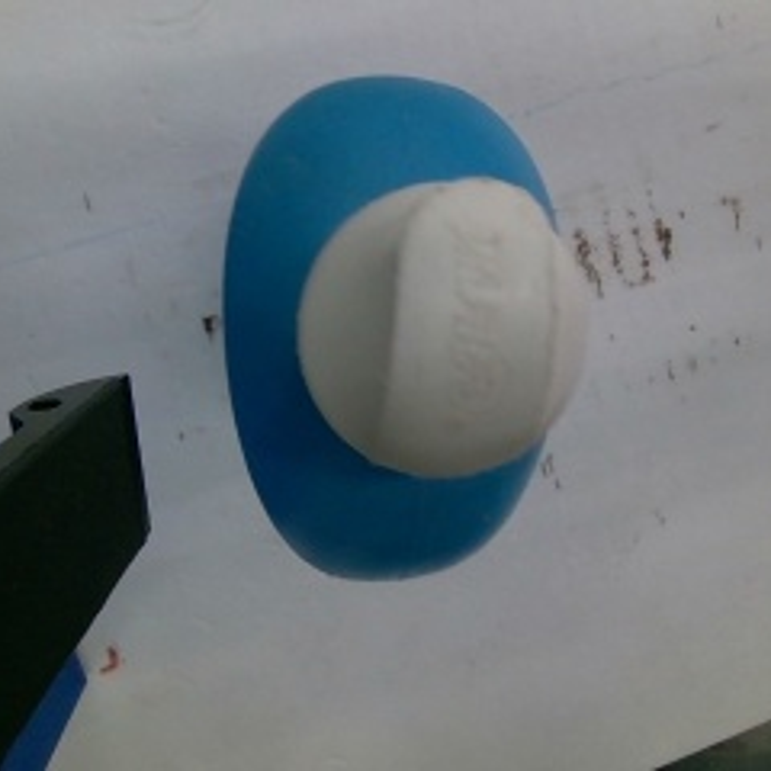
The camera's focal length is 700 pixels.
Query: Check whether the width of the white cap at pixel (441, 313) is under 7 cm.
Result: yes
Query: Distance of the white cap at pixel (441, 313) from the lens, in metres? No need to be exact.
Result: Approximately 0.07 m.
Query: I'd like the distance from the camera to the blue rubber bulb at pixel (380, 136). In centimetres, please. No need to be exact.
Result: Somewhere near 9 cm.
